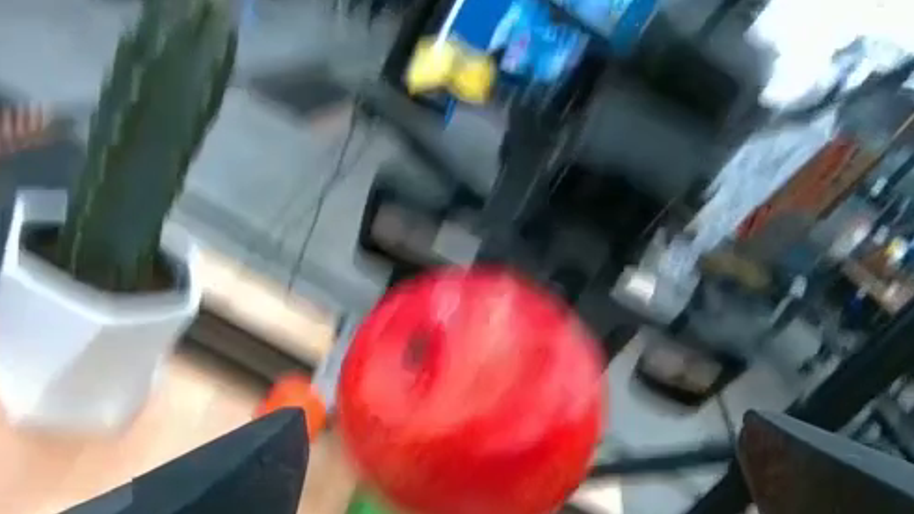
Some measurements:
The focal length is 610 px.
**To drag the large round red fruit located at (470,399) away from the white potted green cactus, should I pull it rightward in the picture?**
Yes

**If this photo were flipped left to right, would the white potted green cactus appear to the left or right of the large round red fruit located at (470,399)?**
Right

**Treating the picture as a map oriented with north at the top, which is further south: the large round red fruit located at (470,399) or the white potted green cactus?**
The large round red fruit

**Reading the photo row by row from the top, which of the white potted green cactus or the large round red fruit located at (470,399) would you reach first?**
The white potted green cactus

